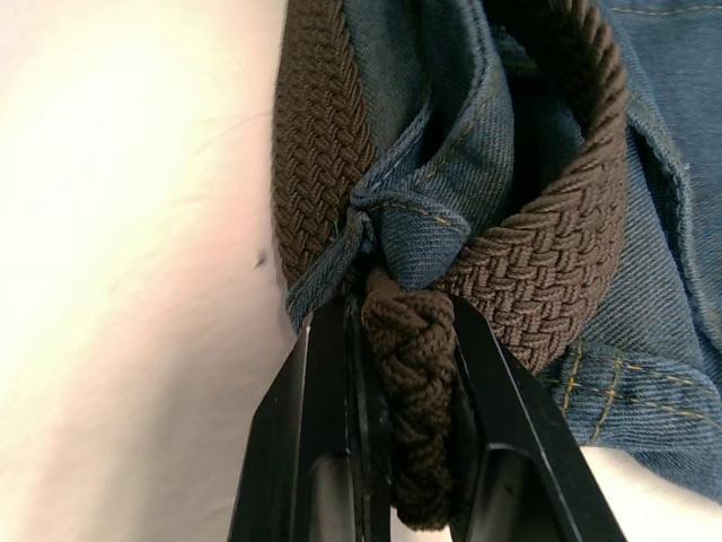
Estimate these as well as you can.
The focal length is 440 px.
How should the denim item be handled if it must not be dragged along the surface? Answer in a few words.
Grip it firmly and lift it clear.
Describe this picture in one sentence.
Two black gripper fingers are closed around part of a brown woven belt that is bunched up with blue denim clothing on a pale surface.
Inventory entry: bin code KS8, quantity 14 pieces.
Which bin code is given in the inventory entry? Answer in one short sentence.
The bin code is KS8.
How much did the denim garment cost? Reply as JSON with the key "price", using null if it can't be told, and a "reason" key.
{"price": null, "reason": "The photo doesn't show what the garment cost."}
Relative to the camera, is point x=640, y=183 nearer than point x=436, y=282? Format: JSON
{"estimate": false}
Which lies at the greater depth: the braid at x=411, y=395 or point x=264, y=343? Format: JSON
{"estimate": "point x=264, y=343"}
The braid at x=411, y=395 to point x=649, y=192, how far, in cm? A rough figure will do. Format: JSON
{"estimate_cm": 9}
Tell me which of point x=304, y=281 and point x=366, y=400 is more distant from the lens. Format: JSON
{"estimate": "point x=304, y=281"}
